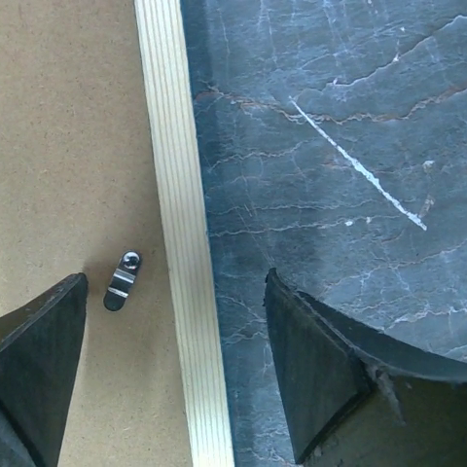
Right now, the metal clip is 2.0 centimetres from the gripper tips.
